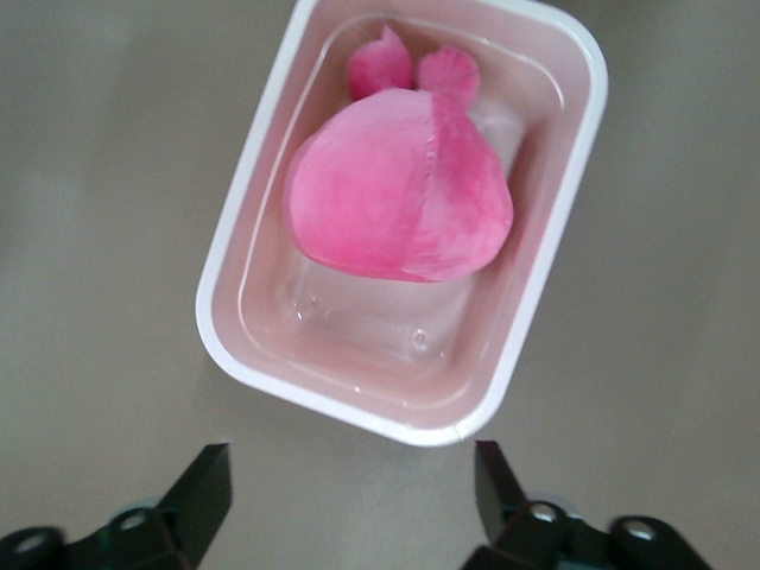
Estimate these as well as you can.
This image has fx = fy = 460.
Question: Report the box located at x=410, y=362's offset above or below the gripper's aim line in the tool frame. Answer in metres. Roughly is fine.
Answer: Shift 0.05 metres down.

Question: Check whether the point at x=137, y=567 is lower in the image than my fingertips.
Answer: Yes.

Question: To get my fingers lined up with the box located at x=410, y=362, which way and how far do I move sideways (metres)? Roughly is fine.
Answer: Looks like 0.04 metres to the right.

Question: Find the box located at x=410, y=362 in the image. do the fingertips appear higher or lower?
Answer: The fingertips are lower in the image.

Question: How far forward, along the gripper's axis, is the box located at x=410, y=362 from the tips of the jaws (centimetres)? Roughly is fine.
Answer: Still 29 centimetres.

